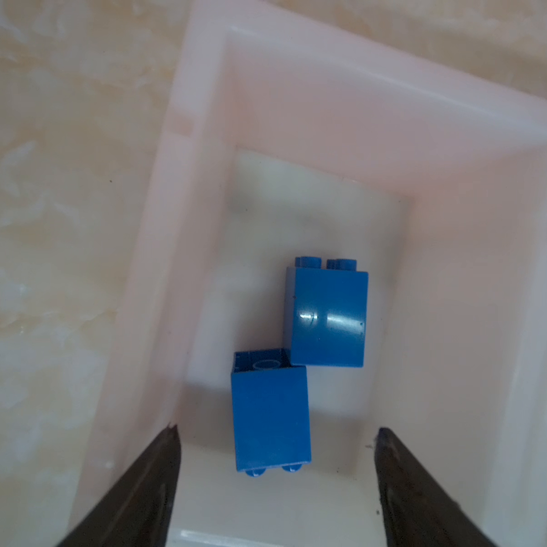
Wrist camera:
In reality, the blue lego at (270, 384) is 0.03 m wide.
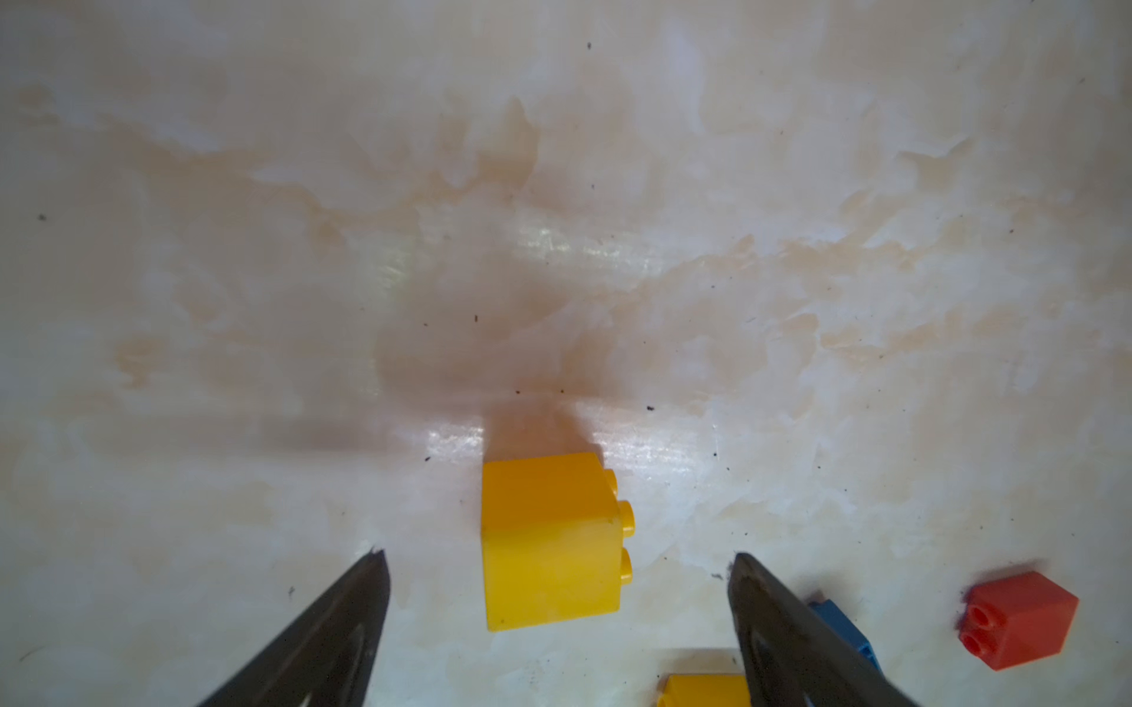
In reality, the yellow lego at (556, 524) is 0.04 m wide.
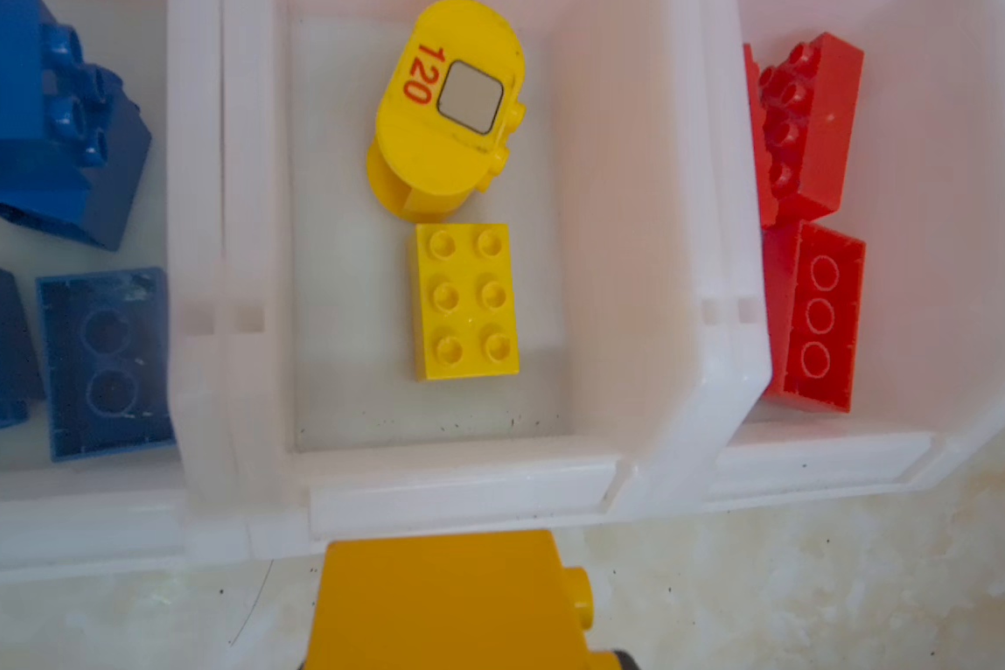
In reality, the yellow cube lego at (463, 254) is 0.03 m wide.
